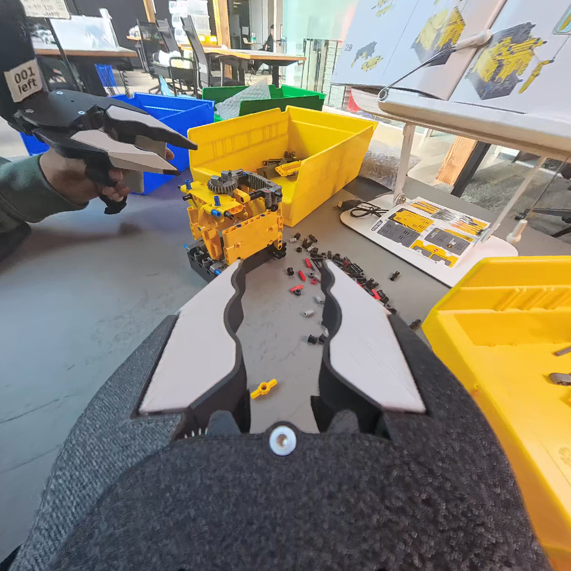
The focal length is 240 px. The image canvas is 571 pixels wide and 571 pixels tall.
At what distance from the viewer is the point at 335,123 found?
19.56 inches

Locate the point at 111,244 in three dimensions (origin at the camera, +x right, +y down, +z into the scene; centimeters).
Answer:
(-23.9, -5.6, 32.9)

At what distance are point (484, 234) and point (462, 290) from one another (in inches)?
8.54

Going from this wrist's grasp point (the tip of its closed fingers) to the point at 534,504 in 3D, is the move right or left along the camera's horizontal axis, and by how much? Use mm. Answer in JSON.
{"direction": "right", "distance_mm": 131}

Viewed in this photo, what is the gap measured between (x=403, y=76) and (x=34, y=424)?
0.465 meters

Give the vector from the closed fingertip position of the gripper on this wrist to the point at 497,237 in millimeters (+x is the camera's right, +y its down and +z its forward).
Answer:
(337, -62, 227)

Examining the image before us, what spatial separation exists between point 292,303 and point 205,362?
19.7 cm

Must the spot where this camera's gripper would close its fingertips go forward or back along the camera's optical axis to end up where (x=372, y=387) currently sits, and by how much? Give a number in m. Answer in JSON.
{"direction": "back", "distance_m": 0.086}

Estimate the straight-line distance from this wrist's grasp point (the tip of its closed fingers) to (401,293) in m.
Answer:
0.191

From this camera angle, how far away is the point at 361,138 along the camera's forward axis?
1.380 feet

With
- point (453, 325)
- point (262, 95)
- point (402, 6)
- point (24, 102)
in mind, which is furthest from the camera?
point (262, 95)

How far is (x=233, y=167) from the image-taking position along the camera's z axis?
18.41 inches

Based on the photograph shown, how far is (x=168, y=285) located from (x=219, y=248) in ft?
0.272

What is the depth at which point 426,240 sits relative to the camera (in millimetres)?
345

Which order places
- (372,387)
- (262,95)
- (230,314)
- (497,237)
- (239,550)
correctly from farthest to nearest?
(262,95) → (497,237) → (230,314) → (372,387) → (239,550)

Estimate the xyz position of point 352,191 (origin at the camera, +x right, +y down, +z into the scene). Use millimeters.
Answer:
(134, -185, 475)

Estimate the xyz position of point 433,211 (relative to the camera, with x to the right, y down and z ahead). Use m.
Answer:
(0.255, -0.127, 0.414)

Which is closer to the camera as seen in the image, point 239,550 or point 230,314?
point 239,550

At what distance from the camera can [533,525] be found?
0.127 meters

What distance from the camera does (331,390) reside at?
73 millimetres

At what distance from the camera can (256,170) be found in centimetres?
52.2

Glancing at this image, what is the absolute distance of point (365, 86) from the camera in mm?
309

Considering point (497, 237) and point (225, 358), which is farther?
point (497, 237)

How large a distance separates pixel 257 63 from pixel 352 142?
3.485 meters

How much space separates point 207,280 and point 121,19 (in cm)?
723.1

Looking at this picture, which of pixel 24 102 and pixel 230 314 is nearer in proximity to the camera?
pixel 230 314

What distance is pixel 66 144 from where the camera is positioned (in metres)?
0.235
